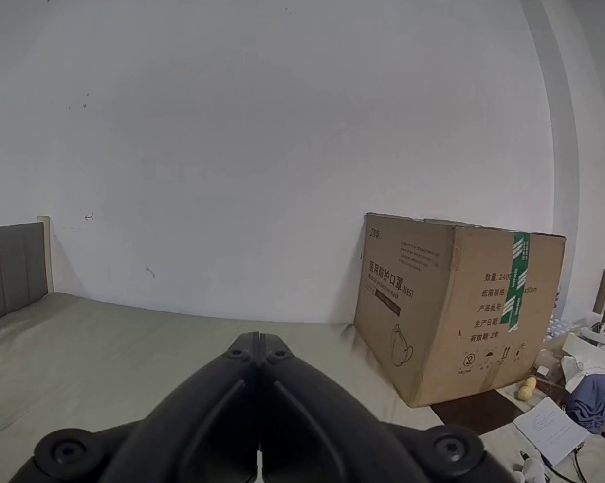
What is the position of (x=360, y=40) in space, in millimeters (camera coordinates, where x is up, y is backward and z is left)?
(942, -1077, -318)

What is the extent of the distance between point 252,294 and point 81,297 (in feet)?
2.82

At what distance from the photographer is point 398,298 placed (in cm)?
85.1

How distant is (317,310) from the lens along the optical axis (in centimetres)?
123.0

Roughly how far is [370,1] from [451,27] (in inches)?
20.00

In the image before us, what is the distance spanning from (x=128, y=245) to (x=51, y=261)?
0.49 m

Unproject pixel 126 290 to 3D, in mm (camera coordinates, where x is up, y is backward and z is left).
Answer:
(-243, -1083, 796)

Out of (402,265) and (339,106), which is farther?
(339,106)

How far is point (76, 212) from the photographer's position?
0.99 metres

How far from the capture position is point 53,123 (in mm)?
902

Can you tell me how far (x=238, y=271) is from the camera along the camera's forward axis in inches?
45.26

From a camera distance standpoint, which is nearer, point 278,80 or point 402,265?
point 402,265

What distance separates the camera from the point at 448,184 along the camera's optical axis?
1241mm

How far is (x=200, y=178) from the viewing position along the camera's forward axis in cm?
107.2

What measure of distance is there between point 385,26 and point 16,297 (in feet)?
7.05

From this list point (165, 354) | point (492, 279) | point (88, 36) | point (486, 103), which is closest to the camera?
point (492, 279)

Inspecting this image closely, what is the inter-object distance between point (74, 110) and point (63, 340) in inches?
42.20

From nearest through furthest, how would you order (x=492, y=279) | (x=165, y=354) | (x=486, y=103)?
1. (x=492, y=279)
2. (x=165, y=354)
3. (x=486, y=103)

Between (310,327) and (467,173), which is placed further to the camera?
(467,173)

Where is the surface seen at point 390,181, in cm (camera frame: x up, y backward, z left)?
(25.9, -119.5, -39.9)

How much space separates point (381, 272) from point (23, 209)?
1759 millimetres

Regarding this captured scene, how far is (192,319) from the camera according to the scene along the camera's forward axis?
107.2cm

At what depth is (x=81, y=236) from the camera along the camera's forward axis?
1.01 meters
